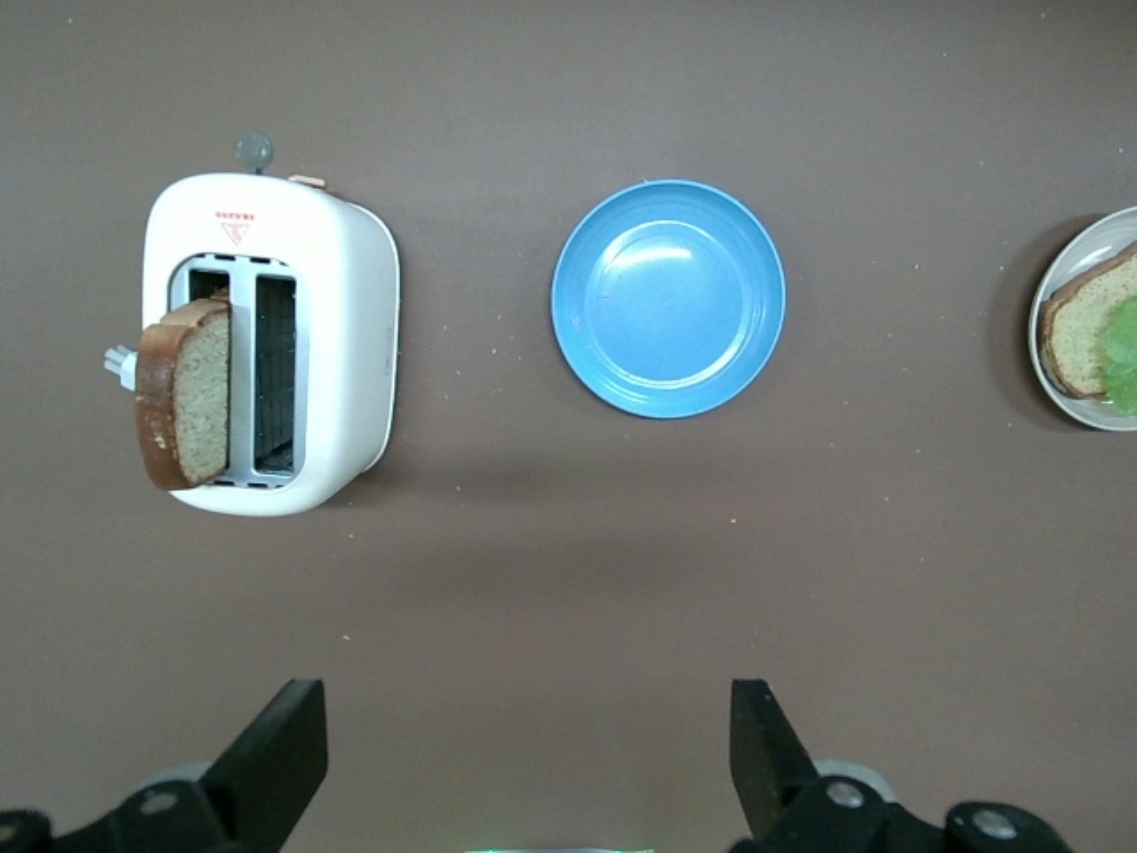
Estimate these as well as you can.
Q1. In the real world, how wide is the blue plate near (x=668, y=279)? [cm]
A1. 19.6cm

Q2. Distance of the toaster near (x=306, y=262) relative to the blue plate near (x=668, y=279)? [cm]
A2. 30.0cm

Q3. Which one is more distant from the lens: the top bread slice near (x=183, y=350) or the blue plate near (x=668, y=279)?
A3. the blue plate

